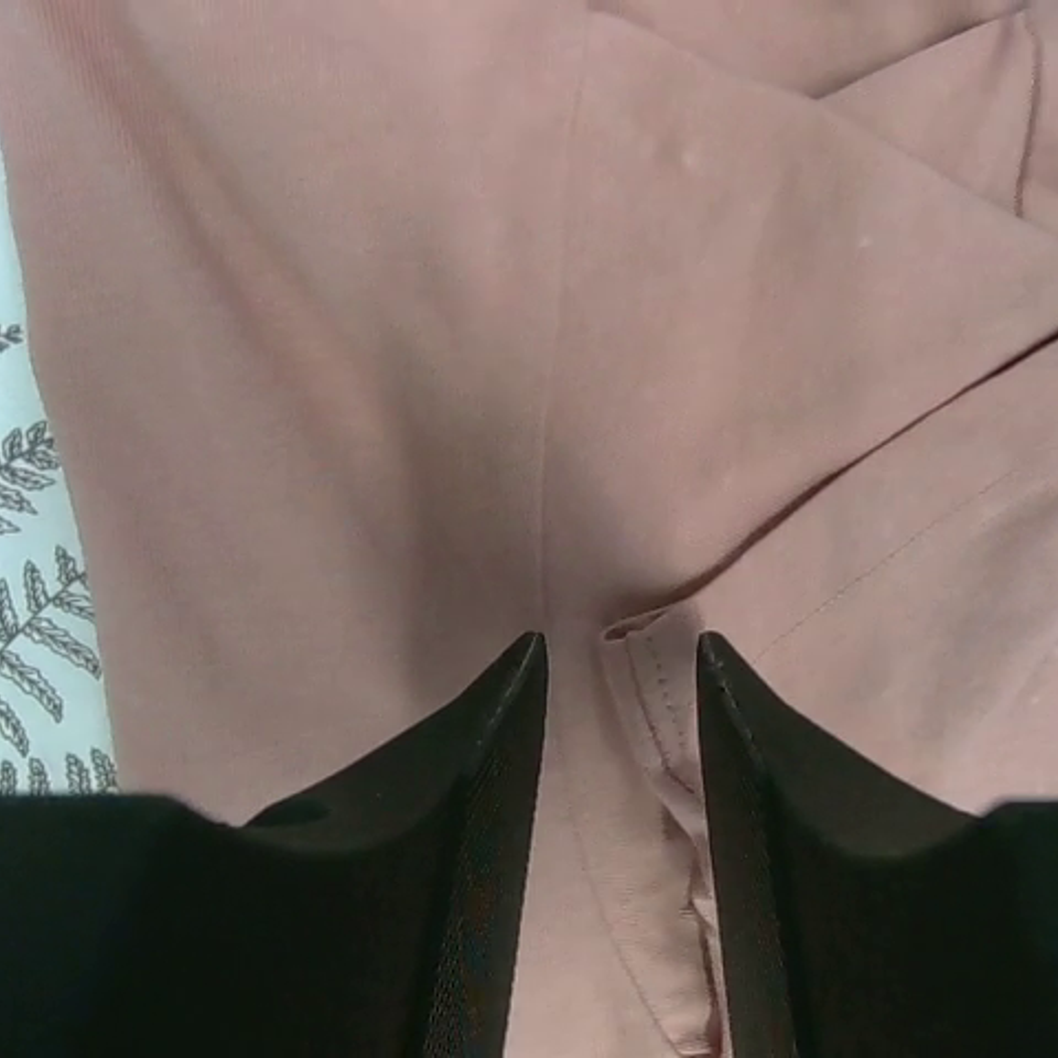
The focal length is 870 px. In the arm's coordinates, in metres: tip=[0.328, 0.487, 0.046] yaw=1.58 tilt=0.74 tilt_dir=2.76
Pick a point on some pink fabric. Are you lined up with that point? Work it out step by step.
Pink fabric: at (834, 336)
Going straight down, the gripper lands at: (603, 635)
Gap right in the picture ~ 0.045 m
Gap up in the picture ~ 0.054 m
Picture right, in the arm's axes = (cos(yaw), sin(yaw)) = (cos(1.58), sin(1.58)) = (-0.009, 1.000)
Picture up, in the arm's axes = (-sin(yaw), cos(yaw)) = (-1.000, -0.009)
Move = gap right * picture right + gap up * picture up = 0.045 * (-0.009, 1.000) + 0.054 * (-1.000, -0.009) = (-0.054, 0.045) m
New position = tip + move = (0.328, 0.487) + (-0.054, 0.045) = (0.274, 0.532) m
Length of the move = sqrt((-0.054)**2 + 0.045**2) = 0.070 m
Lined up (within 0.02 m)? 0.070 >= 0.02, so no
